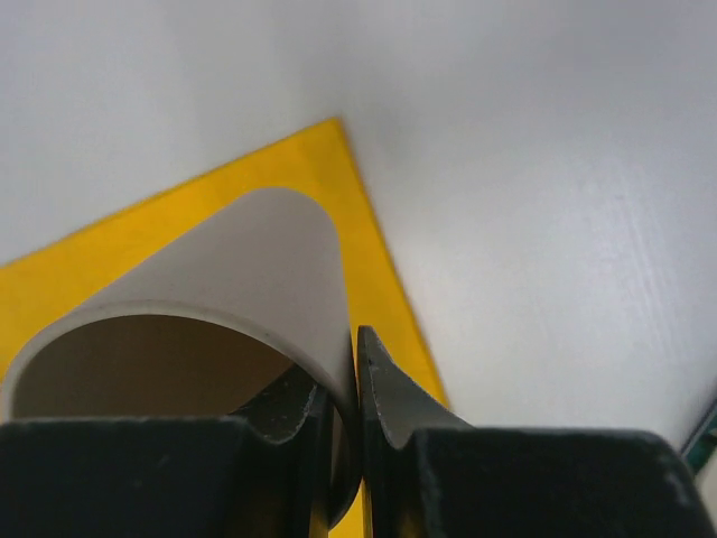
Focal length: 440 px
**I'm trying to figure out if the surface at column 81, row 159 or the surface at column 457, row 210 is closer to the camera. Which?**
the surface at column 457, row 210

**Which is farther out, the surface at column 458, row 141 or the surface at column 18, row 22?**
the surface at column 18, row 22

**At what distance from the camera does the surface at column 450, row 72 appear?**
26.5 cm

**Judging from the image, how far is the surface at column 18, row 22 from the surface at column 457, row 210?**
36.4 cm

